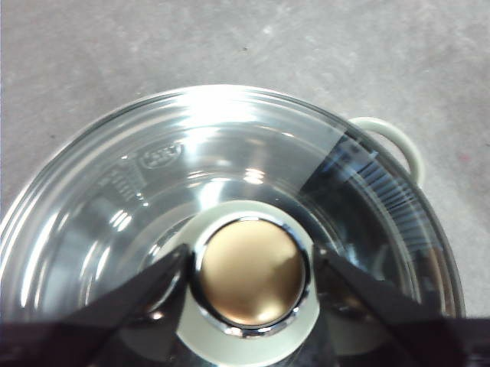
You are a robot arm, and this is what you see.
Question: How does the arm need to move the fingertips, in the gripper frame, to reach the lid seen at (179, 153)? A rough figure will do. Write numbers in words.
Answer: Four centimetres to the left, two centimetres up, eight centimetres forward

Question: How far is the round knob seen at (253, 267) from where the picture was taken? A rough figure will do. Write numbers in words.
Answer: Twelve centimetres

